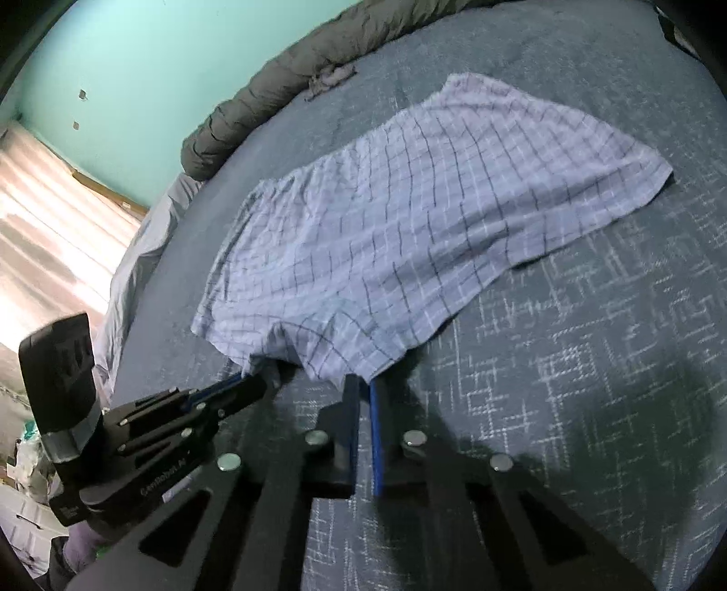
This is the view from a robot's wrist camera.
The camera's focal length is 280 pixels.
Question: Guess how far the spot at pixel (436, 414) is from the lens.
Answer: 0.109m

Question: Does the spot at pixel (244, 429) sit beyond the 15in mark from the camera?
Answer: No

